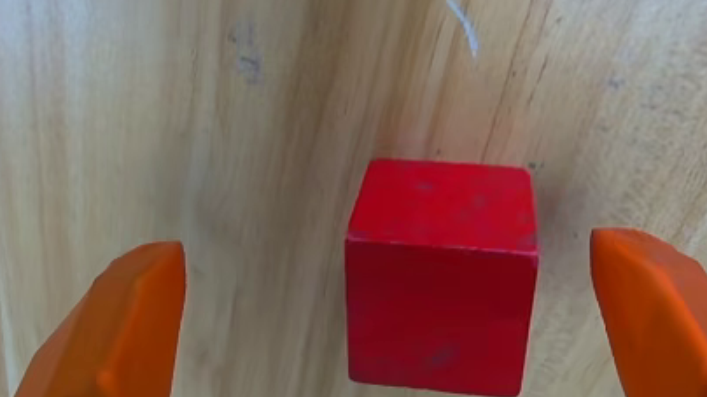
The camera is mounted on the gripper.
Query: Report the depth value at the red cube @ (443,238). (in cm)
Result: 14 cm
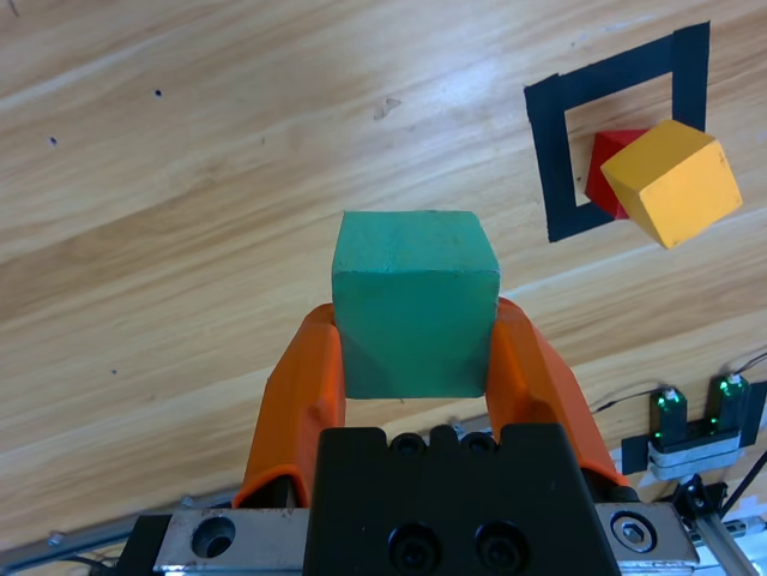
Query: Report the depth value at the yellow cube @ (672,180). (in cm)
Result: 21 cm
